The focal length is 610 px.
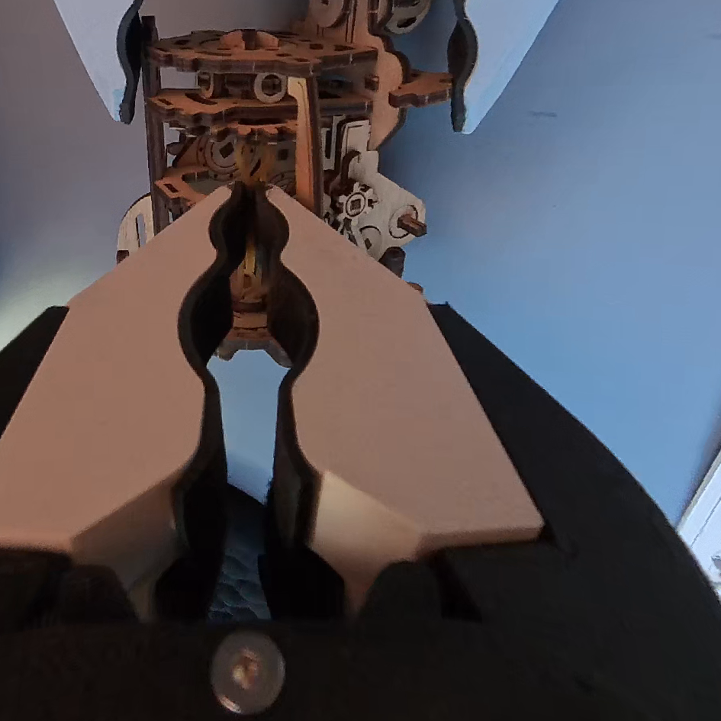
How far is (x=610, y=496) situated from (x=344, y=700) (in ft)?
0.126

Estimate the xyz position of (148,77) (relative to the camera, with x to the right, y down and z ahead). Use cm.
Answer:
(-5.0, -6.7, 13.0)

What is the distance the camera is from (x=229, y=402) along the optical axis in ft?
0.902

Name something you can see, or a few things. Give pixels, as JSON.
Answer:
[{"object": "thin yellowish band", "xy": [251, 265]}]

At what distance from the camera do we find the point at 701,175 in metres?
0.178

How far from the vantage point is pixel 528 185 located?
0.190 metres

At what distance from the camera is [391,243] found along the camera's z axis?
0.575 ft

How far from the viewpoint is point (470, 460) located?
0.079 metres

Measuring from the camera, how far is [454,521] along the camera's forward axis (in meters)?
0.072

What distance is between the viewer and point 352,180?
0.151 m

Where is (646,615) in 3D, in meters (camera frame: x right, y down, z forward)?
(0.026, 0.022, 0.068)

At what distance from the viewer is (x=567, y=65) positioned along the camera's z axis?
0.551 ft
